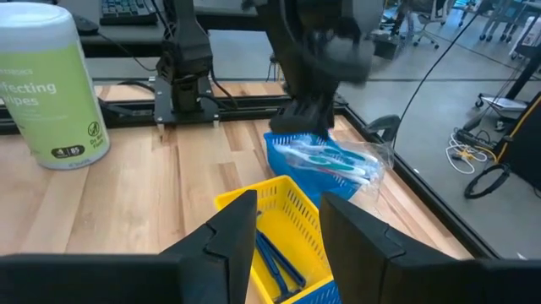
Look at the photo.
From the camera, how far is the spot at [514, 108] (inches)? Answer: 98.1 inches
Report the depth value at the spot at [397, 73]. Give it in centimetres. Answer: 341.3 centimetres
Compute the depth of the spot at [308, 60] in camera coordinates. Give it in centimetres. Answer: 31.7 centimetres
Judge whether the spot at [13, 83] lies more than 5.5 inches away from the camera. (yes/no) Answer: yes
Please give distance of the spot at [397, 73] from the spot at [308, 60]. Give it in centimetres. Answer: 358.4 centimetres
